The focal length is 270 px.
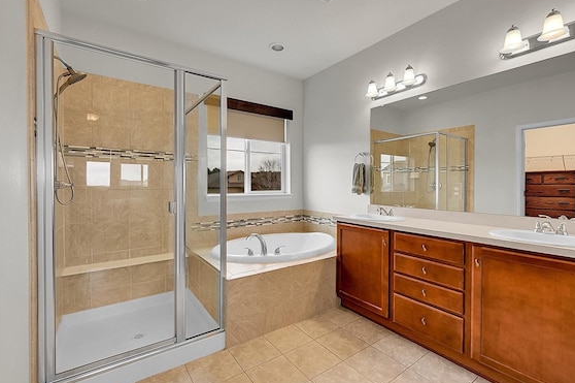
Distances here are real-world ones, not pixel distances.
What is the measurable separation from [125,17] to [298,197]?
2.67m

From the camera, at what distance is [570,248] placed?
4.34 ft

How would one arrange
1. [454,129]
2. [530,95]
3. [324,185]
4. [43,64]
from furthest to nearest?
[324,185]
[454,129]
[530,95]
[43,64]

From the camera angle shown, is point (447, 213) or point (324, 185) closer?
point (447, 213)

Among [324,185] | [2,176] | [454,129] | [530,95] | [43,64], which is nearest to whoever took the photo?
[2,176]

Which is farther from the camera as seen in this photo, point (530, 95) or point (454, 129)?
point (454, 129)

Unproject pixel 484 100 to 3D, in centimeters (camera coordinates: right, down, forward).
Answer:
(154, -71, 211)

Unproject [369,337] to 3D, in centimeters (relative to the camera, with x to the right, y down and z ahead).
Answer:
(64, 113, 215)

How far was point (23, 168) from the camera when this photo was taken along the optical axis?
1.22 metres

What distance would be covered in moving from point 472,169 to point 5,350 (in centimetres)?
281

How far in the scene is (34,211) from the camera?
4.62 ft

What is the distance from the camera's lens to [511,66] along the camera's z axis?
1929 mm

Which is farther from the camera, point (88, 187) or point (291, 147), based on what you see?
point (291, 147)

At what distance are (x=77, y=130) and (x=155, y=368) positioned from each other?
1977mm

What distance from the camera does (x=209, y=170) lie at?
7.08 feet

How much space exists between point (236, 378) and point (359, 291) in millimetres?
1203

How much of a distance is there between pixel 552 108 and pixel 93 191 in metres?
3.56

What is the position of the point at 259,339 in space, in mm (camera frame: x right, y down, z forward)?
(-219, 1143, 2143)

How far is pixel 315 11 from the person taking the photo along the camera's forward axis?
2309 mm

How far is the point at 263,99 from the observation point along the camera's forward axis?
135 inches

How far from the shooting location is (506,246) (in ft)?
5.03

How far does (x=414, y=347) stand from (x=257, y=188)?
92.5 inches

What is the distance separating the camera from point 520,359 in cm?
149
